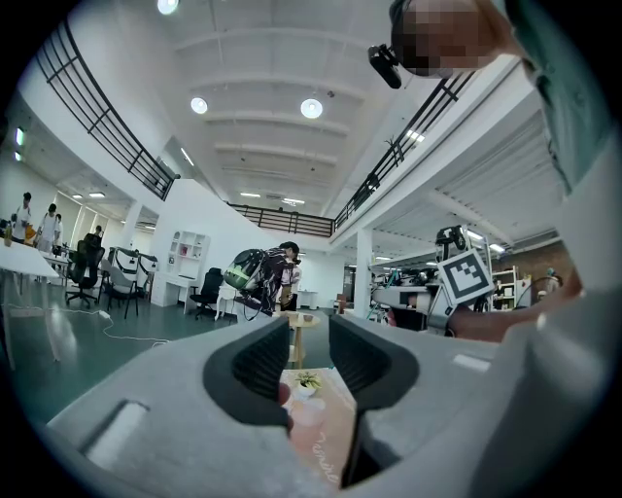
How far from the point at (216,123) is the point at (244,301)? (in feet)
21.4
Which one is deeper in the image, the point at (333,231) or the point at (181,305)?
point at (333,231)
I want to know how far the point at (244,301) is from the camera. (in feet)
3.9
